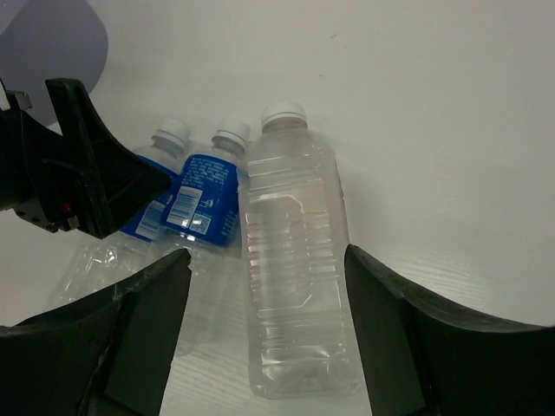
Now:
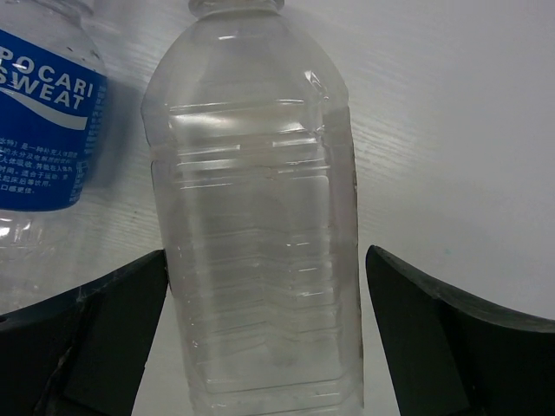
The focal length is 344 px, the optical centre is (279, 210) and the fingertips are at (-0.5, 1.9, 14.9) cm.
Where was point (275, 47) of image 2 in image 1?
[299, 137]
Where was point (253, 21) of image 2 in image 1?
[290, 129]
